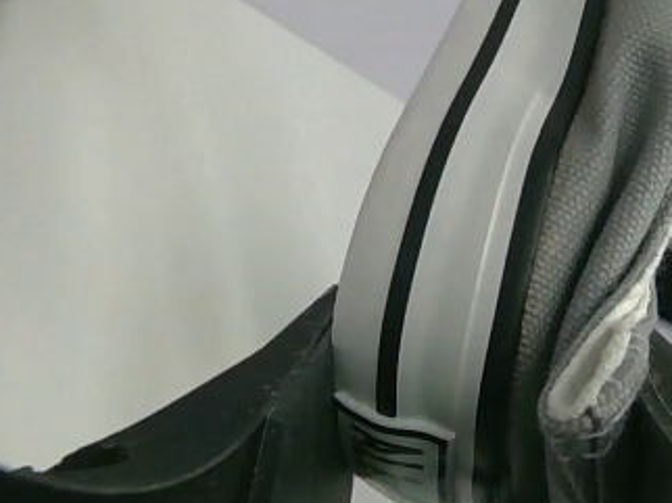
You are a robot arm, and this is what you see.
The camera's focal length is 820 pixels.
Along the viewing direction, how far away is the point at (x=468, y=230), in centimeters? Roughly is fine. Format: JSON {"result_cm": 11}
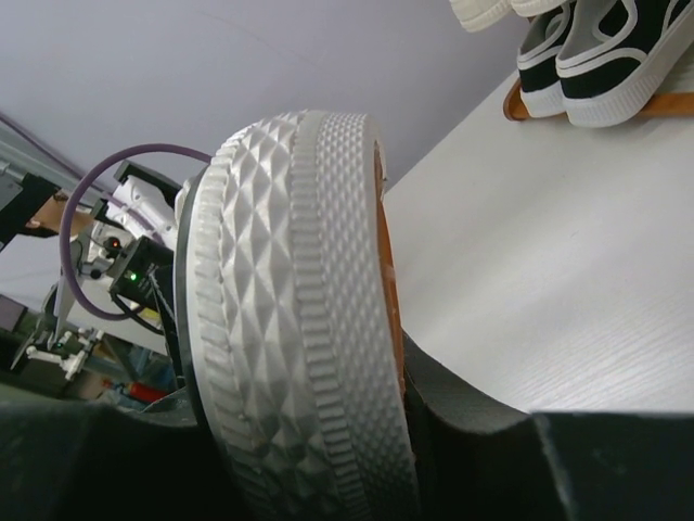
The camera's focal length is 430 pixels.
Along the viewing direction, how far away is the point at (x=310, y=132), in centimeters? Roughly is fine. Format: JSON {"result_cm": 7}
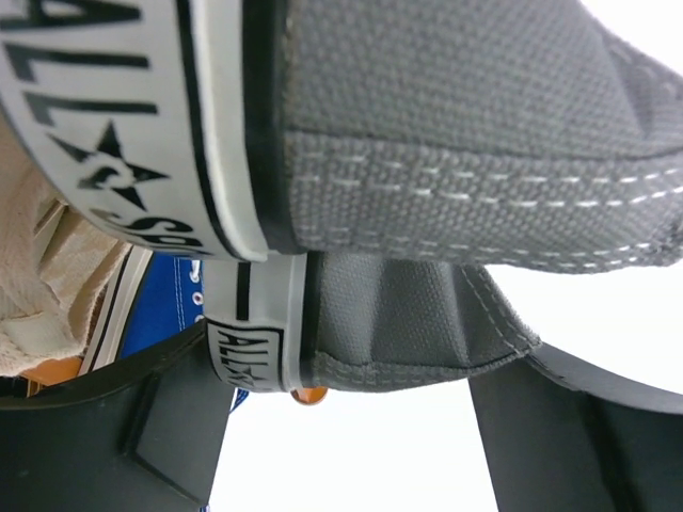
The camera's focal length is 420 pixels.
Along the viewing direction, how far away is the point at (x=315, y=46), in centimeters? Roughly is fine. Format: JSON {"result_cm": 4}
